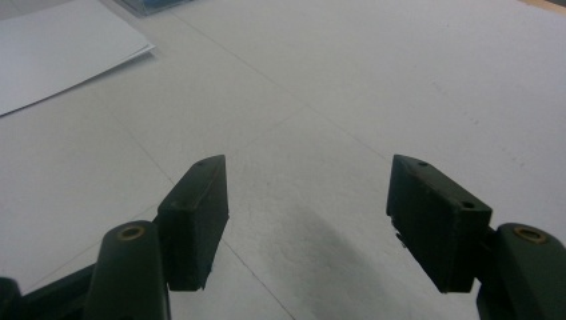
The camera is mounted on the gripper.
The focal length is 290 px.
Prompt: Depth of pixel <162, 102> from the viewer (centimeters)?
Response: I'd say 17.6 cm.

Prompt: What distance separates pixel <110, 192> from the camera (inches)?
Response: Close to 5.4 in.

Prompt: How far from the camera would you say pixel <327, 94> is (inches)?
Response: Its depth is about 7.5 in.

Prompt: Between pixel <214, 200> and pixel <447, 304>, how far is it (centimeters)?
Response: Somewhere around 10.3 cm.

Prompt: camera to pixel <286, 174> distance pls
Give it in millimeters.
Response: Pixel <286, 174> sits about 149 mm away.

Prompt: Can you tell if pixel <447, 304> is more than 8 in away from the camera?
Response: No

